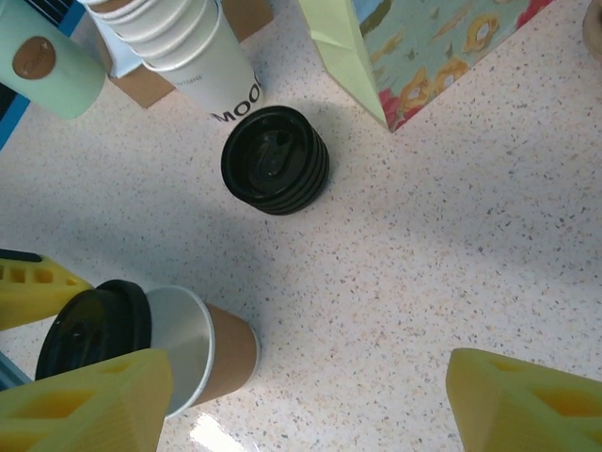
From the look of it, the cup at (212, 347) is 23.2 centimetres from the camera.
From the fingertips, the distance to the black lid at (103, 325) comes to 15.6 centimetres.
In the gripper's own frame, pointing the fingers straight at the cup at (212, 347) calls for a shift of 5.9 centimetres to the left and 9.7 centimetres down.
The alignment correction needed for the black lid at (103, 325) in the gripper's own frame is 11.1 centimetres to the left and 6.4 centimetres down.
